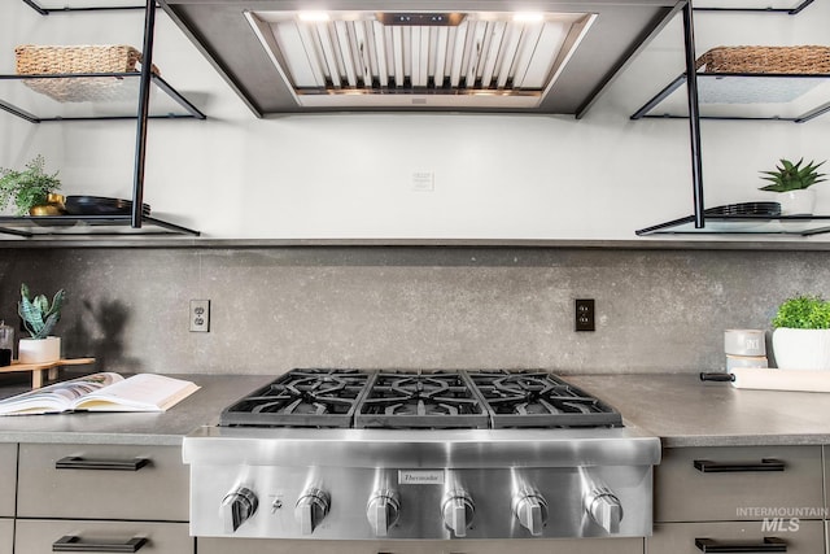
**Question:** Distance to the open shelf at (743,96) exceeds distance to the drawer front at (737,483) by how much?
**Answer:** About 0.47 m

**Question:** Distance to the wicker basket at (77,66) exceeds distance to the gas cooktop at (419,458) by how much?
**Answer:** About 0.38 m

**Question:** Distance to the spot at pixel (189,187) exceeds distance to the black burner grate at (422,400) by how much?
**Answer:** About 0.41 m

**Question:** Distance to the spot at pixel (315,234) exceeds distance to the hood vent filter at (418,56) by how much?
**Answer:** About 0.30 m

